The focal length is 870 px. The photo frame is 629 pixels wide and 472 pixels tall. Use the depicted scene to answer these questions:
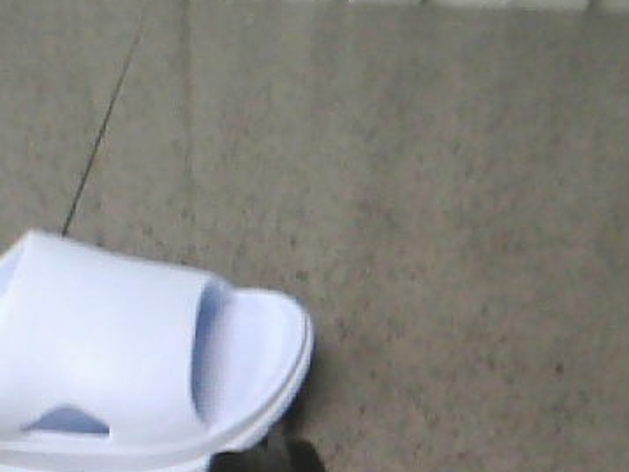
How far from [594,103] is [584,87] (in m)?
0.022

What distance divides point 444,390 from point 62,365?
163mm

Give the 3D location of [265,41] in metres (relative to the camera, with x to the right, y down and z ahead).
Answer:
(-0.036, -0.141, 0.637)

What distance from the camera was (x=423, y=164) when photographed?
1.688ft

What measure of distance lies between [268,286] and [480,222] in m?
0.126

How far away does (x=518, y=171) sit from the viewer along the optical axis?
516 millimetres

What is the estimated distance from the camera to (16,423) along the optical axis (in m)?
0.300

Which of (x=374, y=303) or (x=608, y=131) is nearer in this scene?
(x=374, y=303)

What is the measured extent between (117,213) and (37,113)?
0.122 meters

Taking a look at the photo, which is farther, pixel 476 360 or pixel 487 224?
pixel 487 224

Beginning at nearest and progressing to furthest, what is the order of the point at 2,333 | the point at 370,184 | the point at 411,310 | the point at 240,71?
the point at 2,333
the point at 411,310
the point at 370,184
the point at 240,71

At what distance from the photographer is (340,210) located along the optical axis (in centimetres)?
47.3

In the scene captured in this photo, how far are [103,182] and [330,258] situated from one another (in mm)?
138

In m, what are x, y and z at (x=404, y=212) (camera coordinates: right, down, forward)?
(0.048, -0.013, 0.476)

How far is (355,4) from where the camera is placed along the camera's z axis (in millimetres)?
704

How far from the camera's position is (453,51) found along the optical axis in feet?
2.102

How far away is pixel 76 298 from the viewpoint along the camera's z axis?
324 mm

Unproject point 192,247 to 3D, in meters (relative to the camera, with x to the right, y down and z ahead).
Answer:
(-0.062, 0.006, 0.437)

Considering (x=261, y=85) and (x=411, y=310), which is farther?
(x=261, y=85)

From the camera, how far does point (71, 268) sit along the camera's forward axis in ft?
1.096

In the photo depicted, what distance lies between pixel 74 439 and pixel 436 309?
0.185m

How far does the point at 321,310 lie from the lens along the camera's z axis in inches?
16.08

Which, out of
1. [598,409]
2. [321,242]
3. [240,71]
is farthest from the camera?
[240,71]
